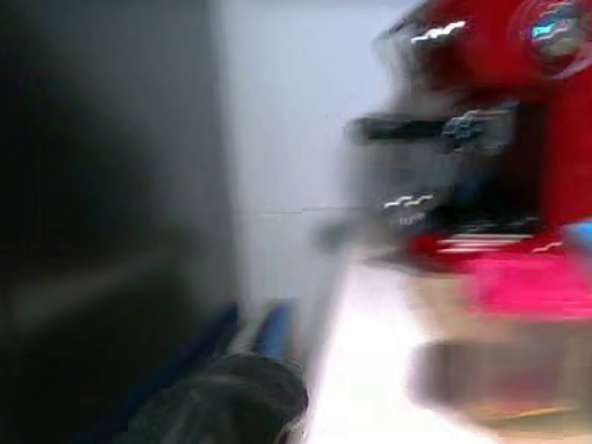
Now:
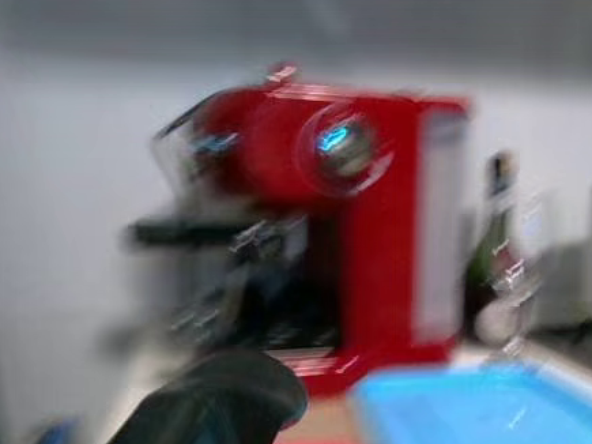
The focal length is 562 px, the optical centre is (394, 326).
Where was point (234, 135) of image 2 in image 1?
[454, 25]
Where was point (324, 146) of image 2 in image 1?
[539, 28]
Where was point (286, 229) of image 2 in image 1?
[495, 117]
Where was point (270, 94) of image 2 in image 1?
out of view
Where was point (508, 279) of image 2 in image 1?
out of view
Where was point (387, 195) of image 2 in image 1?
out of view
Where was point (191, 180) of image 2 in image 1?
[410, 75]
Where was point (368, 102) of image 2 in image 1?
out of view
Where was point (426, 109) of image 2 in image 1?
out of view
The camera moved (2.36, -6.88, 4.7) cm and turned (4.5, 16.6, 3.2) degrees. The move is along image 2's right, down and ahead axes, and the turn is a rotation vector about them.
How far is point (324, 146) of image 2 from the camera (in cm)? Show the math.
Same point in image 1: (539, 28)
Lens distortion: small
Without the rotation = (539, 28) rotated by (-4.5, -16.6, -3.2) degrees = (356, 87)
Disparity in y = 87 - 146 = -59 px
Pixels from centre = 87 - 326 = -239 px
Depth = (focal length · move down - pixels from centre · move ahead) / disparity = (562 · (-6.88) - (-239) · 4.7) / (-59) = (-3866.56 - (-1123.3)) / (-59) = -2743.26 / (-59) = 46.5 cm
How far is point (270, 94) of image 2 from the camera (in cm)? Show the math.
Same point in image 1: out of view, so can't triangulate
Depth by eye ≈ 43.9 cm
